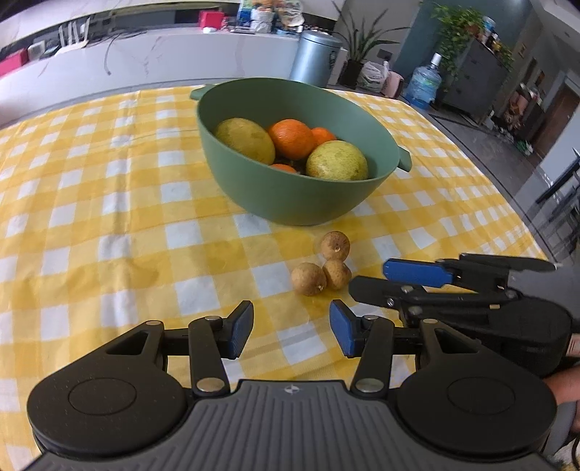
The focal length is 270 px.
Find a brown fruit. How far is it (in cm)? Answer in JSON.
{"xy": [309, 278], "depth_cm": 20.0}
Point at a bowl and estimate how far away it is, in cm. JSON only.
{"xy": [281, 196], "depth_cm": 19.6}
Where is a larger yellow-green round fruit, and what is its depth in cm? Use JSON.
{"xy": [244, 136], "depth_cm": 22.9}
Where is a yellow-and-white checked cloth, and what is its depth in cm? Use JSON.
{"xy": [119, 231], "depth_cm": 20.3}
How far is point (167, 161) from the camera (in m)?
0.269
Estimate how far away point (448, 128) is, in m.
2.014
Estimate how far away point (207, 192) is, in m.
0.254
